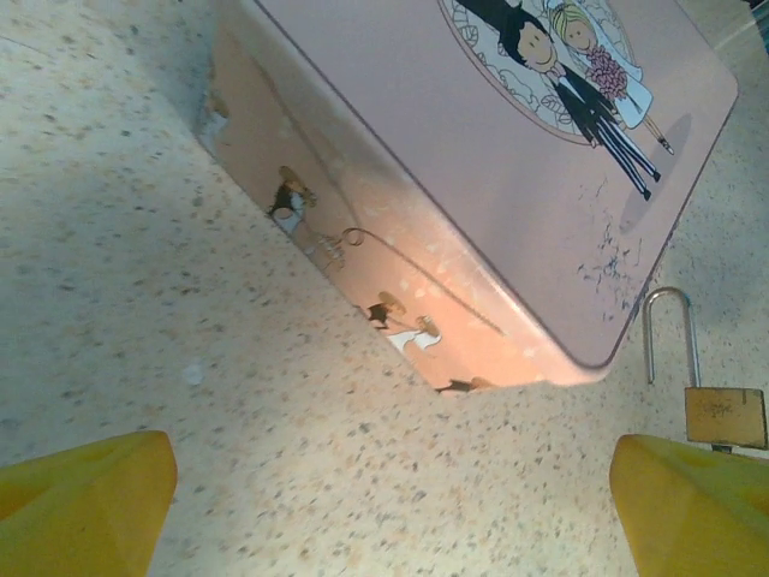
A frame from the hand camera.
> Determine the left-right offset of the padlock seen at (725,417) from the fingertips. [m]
0.151 m to the right.
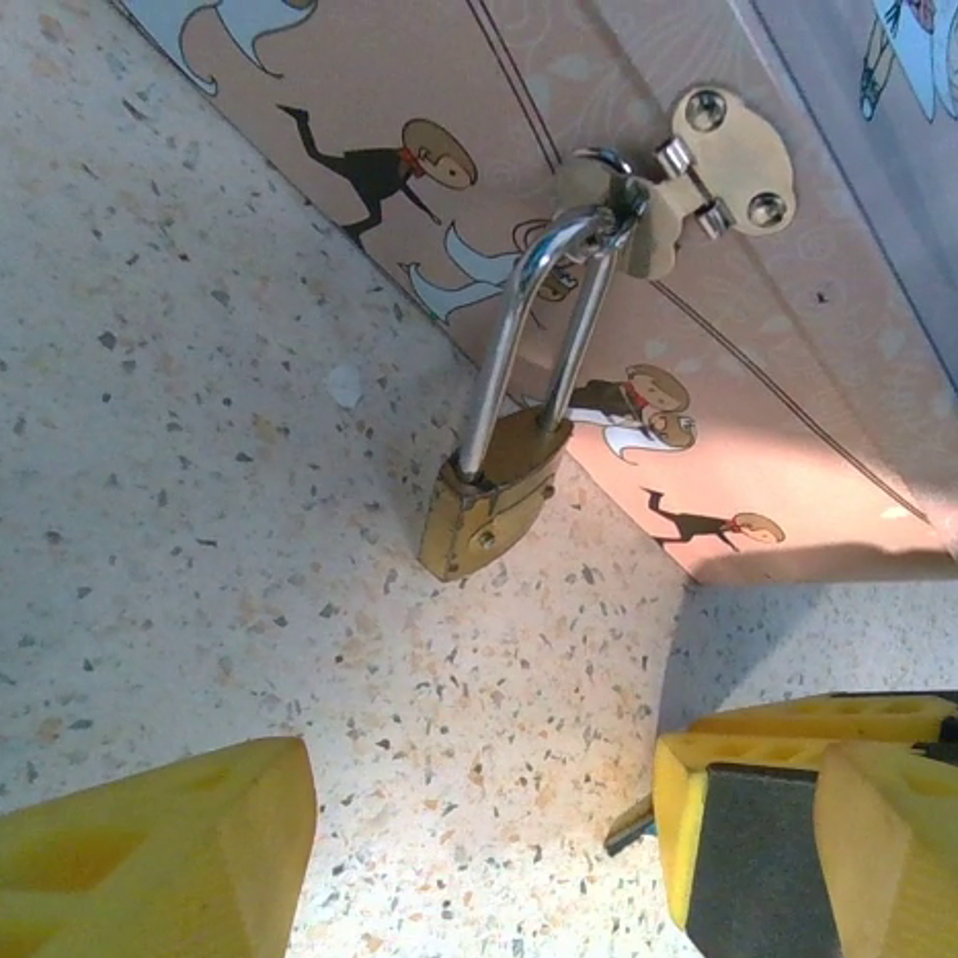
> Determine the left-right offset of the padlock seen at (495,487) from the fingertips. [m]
0.012 m to the left.
